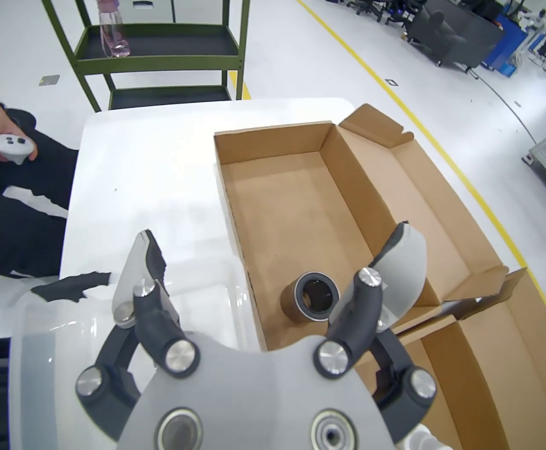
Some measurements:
Depth-wise, the dark cylindrical bushing @ (314, 296) exceeds the spot at (114, 309) by 165mm.
The spot at (357, 75) is at a depth of 1813mm.
Of the spot at (433, 253) and the spot at (62, 107), the camera is farther from the spot at (62, 107).
The spot at (104, 313) lies at roughly 240mm from the camera.
The difference in camera distance, the spot at (426, 62) minus the spot at (386, 75), is 355mm.
